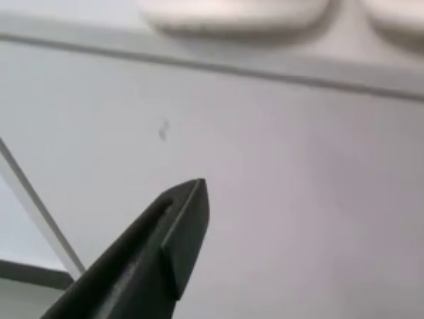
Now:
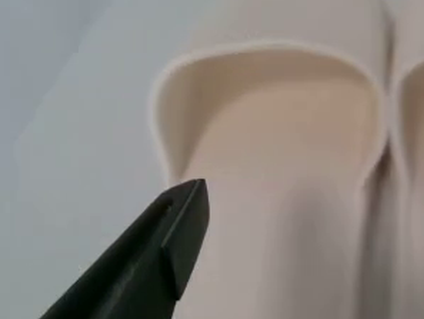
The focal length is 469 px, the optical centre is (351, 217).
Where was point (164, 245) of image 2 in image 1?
on the gripper
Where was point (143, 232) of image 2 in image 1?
on the gripper
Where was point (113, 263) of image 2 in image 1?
on the gripper
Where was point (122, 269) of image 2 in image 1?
on the gripper
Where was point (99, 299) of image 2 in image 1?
on the gripper
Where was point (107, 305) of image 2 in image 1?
on the gripper
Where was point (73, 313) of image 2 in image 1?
on the gripper
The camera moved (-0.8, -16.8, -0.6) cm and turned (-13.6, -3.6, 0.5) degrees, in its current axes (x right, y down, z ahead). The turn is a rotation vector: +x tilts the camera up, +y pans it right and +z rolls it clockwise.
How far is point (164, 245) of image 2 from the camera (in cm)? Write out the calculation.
In image 1: it moves with the camera, so can't triangulate
Depth by eye ~ 9.8 cm
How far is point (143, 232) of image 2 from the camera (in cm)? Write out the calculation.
In image 1: it moves with the camera, so can't triangulate
Depth by eye ~ 9.9 cm
